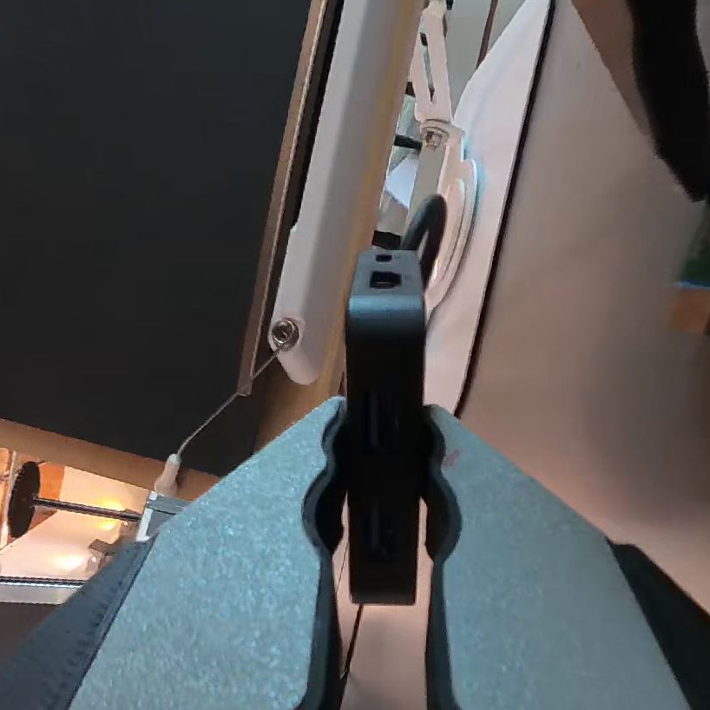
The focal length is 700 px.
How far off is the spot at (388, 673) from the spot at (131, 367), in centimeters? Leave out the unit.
20.7
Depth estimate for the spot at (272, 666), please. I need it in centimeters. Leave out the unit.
7.2
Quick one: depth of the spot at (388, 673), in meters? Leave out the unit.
0.356
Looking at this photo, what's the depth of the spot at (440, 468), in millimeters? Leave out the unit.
108
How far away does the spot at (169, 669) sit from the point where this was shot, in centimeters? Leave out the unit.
7.2
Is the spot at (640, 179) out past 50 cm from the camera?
No.
